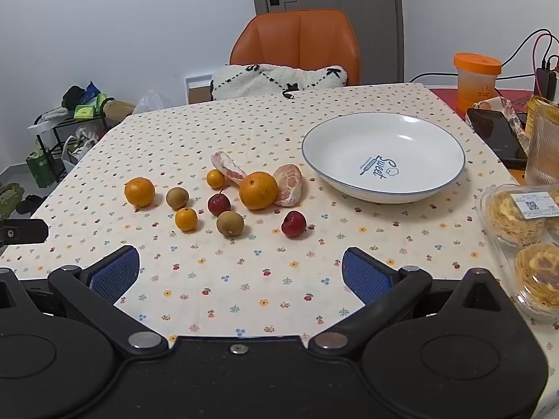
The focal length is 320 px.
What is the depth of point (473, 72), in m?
0.43
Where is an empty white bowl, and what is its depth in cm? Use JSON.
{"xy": [383, 157], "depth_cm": 39.1}
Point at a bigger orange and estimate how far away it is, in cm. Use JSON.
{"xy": [259, 190], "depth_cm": 33.5}
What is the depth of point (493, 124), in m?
0.39
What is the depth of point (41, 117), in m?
1.88
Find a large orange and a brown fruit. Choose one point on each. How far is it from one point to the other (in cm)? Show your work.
Large orange: at (139, 192), depth ≈ 38.0 cm
Brown fruit: at (178, 198), depth ≈ 37.1 cm
Difference across the image ≈ 5.1 cm
Depth difference = 38.0 − 37.1 = 0.9 cm
Total distance = √(difference across the image² + depth difference²) = √(5.1² + 0.9²) = 5.2 cm
